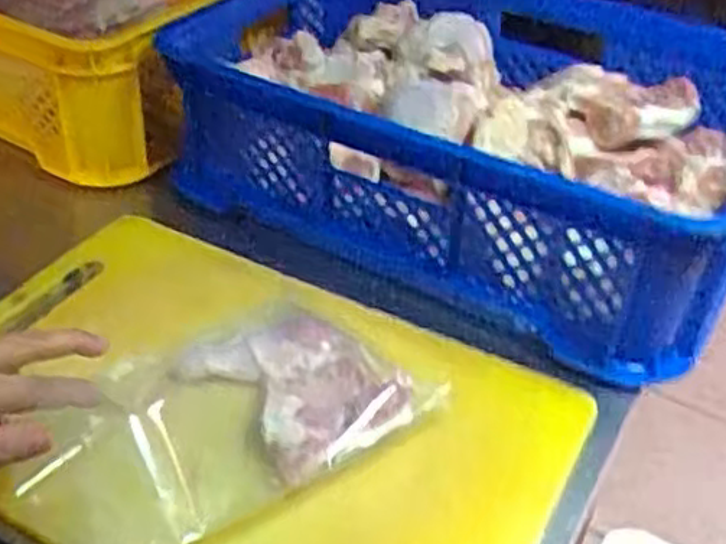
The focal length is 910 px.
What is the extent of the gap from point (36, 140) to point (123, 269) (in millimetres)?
188

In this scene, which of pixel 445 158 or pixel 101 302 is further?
pixel 101 302

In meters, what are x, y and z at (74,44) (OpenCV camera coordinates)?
(-0.262, -0.207, 0.805)

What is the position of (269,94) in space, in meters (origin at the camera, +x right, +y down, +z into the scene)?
(-0.083, -0.156, 0.792)

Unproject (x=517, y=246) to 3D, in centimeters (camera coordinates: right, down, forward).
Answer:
(12.1, -2.1, 73.0)

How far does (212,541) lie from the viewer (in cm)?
56.4

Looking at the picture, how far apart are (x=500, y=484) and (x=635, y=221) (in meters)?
0.212

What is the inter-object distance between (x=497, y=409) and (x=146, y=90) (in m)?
0.460

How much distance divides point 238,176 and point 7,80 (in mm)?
260

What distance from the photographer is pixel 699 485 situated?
191.6 cm

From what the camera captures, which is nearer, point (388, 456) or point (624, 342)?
point (388, 456)

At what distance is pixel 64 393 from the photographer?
0.557m

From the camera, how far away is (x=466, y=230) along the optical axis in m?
0.749

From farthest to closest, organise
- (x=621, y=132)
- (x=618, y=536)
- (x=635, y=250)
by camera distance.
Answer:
(x=618, y=536) → (x=621, y=132) → (x=635, y=250)

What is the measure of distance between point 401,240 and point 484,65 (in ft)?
0.959

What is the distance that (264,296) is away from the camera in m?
0.821

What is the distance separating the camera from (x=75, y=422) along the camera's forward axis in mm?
560

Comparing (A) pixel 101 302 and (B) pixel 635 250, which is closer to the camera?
(B) pixel 635 250

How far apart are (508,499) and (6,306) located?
424 millimetres

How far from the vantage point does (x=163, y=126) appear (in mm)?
891

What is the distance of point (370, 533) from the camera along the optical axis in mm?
584

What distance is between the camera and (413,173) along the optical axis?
75.0 cm

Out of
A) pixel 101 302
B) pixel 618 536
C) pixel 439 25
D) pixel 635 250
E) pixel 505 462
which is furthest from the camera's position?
pixel 618 536
